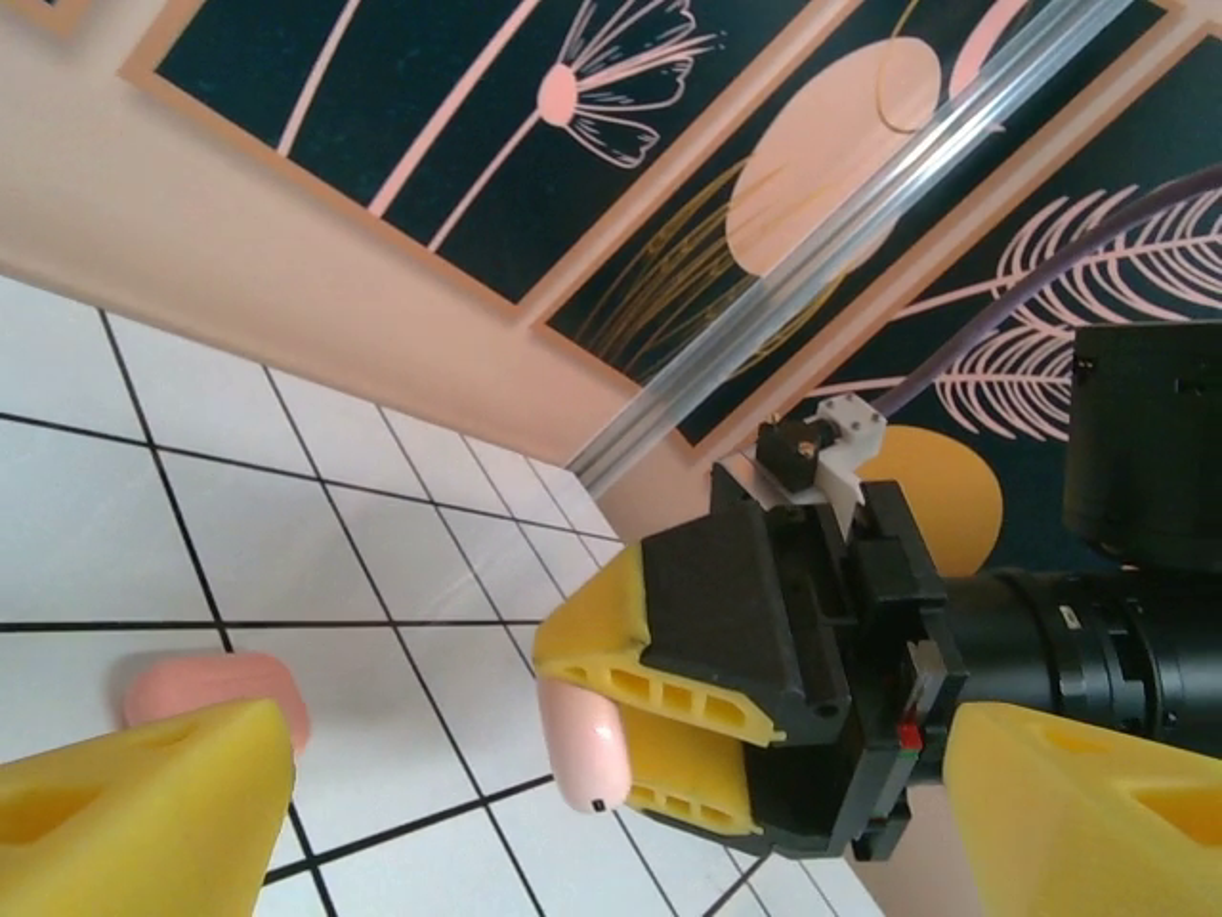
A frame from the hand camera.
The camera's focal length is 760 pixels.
Looking at this photo directly, which side of the picture is the coral case at [191, 688] on, right or left?
Left.
Is the coral case at [191, 688] most distant from the left or right edge of the photo?
Right.
